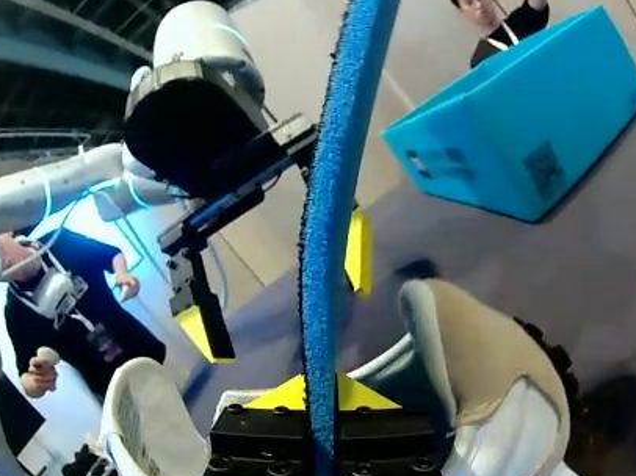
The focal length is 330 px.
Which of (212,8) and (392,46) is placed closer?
(212,8)

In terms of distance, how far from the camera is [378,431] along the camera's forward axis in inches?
2.83

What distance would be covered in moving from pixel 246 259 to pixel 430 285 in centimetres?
193.8

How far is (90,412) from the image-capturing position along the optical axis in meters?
2.084

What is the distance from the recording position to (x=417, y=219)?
517 millimetres

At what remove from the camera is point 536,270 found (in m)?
0.223

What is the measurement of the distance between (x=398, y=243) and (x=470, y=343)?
417 mm

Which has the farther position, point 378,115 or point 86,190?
point 378,115

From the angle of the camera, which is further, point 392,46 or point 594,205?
point 392,46

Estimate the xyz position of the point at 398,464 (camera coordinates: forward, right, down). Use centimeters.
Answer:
(6.4, 1.9, 5.5)

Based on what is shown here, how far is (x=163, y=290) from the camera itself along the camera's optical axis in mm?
1875

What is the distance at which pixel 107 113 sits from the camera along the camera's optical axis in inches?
183.81

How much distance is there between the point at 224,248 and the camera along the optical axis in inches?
79.11

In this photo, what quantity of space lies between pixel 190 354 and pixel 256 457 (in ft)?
6.825

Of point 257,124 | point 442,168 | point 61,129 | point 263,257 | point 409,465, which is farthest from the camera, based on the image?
point 61,129

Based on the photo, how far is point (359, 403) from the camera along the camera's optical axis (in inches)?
3.47

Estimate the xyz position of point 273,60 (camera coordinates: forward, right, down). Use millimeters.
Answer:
(1497, -229, -906)

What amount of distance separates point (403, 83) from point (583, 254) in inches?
66.09

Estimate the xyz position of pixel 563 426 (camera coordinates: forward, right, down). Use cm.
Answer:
(7.2, 8.0, 6.0)

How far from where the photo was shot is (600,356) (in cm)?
12.3

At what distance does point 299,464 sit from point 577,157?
0.359 meters

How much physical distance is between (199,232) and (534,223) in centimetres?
29.8

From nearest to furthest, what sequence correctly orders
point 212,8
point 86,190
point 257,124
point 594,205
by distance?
1. point 257,124
2. point 594,205
3. point 212,8
4. point 86,190
